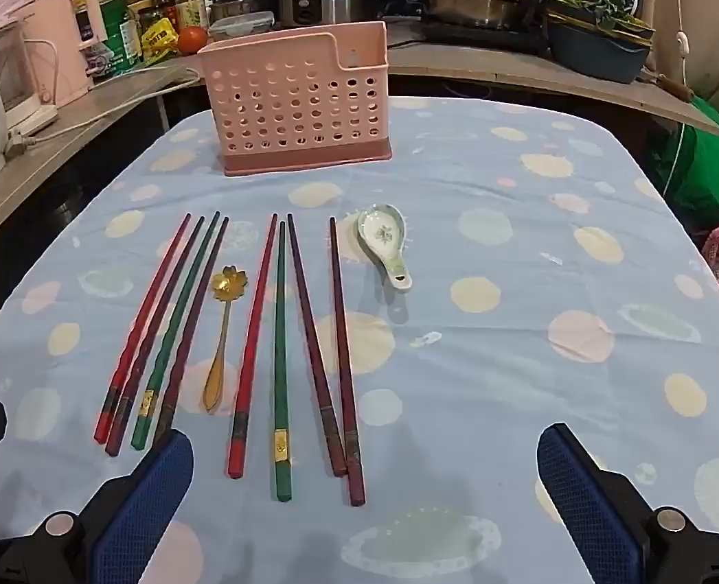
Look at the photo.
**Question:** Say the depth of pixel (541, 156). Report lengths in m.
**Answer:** Approximately 0.444 m.

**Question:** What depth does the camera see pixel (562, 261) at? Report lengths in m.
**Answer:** Approximately 0.309 m.

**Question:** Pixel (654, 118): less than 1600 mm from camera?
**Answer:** Yes.

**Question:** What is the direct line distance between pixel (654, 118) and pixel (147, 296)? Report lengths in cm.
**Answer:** Approximately 98.0 cm.

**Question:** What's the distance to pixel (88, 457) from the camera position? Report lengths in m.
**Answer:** Approximately 0.211 m.

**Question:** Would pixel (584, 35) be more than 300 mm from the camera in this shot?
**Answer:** Yes.

